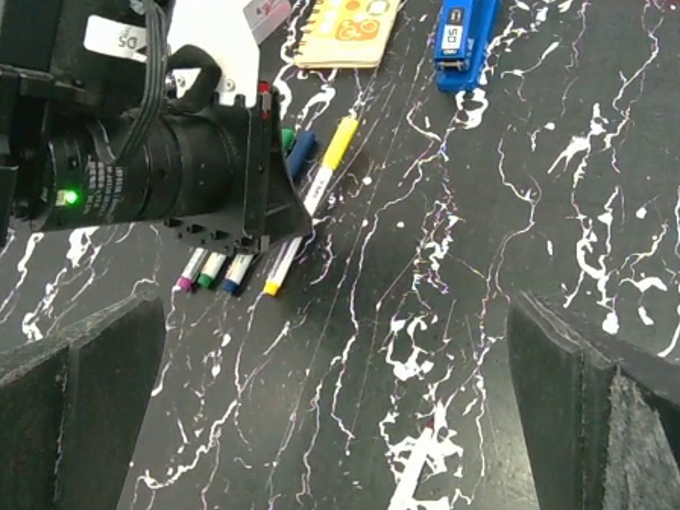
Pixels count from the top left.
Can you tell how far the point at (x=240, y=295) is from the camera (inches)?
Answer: 17.2
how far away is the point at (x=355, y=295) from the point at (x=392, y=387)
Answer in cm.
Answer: 6.9
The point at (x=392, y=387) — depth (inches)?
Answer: 14.4
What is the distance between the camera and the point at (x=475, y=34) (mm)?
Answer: 453
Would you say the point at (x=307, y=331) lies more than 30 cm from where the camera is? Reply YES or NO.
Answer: YES
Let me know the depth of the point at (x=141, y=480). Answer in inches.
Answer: 15.7
